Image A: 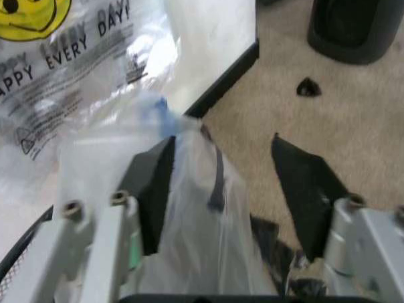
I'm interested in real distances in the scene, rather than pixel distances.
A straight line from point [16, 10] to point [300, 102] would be 59.8 centimeters long.
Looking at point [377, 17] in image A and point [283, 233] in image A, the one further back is point [377, 17] in image A.
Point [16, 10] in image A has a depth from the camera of 26.3 centimeters.
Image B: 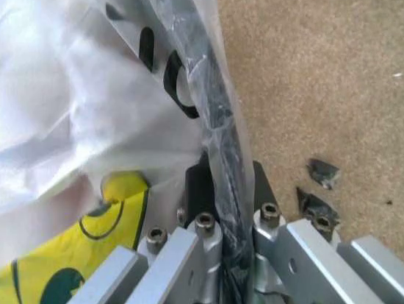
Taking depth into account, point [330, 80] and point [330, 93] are 1.5 centimeters apart.
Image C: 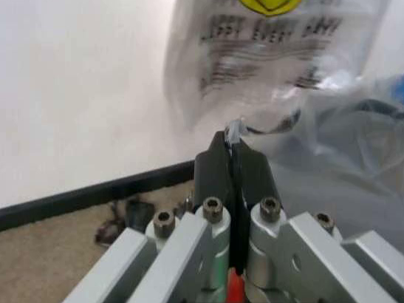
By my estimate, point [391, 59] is 52.7 centimeters from the camera.
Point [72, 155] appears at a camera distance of 45.0 centimeters.
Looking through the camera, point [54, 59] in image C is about 33.6 centimeters away.
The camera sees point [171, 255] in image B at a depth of 7.3 centimeters.
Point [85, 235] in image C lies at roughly 51.2 centimeters from the camera.
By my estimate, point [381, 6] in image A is 53.4 centimeters from the camera.
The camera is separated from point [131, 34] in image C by 34.3 centimeters.
